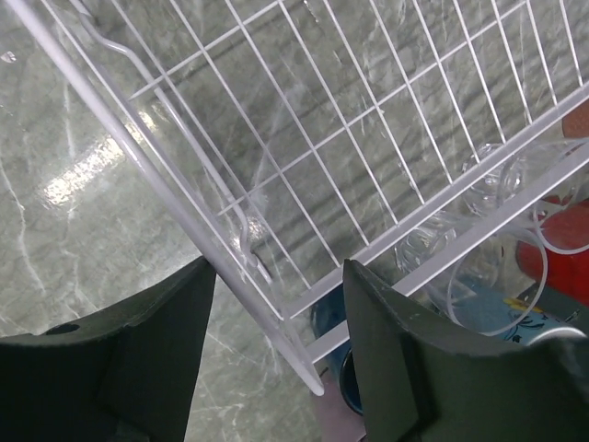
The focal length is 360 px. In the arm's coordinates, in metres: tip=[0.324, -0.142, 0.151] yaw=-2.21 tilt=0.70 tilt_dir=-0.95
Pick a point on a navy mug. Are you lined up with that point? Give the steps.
Navy mug: pixel (328, 312)
Where the gripper would land if it went straight down: (242, 206)
Gap right in the image ≈ 0.066 m
Gap up in the image ≈ -0.088 m
Image right, in the arm's axes = (cos(yaw), sin(yaw)) = (cos(-2.21), sin(-2.21)) = (-0.597, -0.803)
Image up, in the arm's axes = (-sin(yaw), cos(yaw)) = (0.803, -0.597)
Move = gap right · image right + gap up · image up = 0.066 · (-0.597, -0.803) + (-0.088) · (0.803, -0.597) = (-0.110, 0.000) m
New position = tip + move = (0.324, -0.142) + (-0.110, 0.000) = (0.214, -0.142) m
Distance to move = √((-0.110)² + 0.000²) = 0.110 m
Lined up (within 0.02 m)? 0.110 ≥ 0.02, so no
